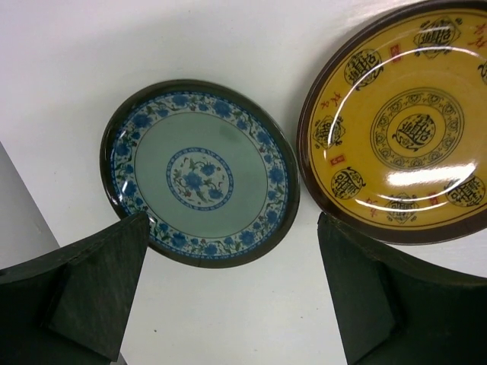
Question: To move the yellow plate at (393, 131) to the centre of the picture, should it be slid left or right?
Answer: Left.

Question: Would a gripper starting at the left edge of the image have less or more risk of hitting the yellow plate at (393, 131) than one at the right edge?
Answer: Less.

